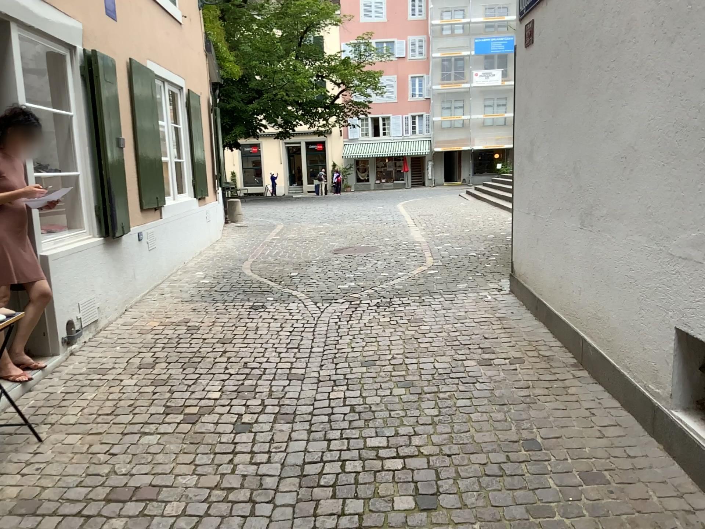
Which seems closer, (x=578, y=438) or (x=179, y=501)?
(x=179, y=501)

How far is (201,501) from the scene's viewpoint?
2.48 metres

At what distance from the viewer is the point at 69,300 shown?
14.4 feet

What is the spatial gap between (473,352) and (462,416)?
96 centimetres

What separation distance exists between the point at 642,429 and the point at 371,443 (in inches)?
50.7

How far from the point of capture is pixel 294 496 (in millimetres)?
2486

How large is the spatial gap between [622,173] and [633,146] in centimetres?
16

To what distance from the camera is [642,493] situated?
234 cm

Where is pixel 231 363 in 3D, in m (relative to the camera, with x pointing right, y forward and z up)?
(-0.80, 4.06, -0.68)

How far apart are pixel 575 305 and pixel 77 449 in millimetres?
2903

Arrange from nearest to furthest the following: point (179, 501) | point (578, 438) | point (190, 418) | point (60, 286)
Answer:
point (179, 501), point (578, 438), point (190, 418), point (60, 286)

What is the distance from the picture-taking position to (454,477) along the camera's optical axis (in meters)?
2.54

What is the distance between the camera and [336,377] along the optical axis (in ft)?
12.3

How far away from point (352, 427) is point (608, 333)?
145 centimetres

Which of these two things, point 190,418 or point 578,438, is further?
point 190,418

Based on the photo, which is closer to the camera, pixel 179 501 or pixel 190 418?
pixel 179 501

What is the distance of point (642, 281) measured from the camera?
8.98ft

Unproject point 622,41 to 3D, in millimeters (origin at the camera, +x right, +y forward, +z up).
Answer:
(1351, 2873, 1094)

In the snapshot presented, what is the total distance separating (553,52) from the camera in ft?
12.9

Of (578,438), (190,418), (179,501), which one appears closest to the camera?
(179,501)

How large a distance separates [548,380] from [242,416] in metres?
1.77

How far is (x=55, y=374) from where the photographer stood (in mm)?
3834

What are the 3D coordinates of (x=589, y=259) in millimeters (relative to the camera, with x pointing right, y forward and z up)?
(1385, 3348, 33)
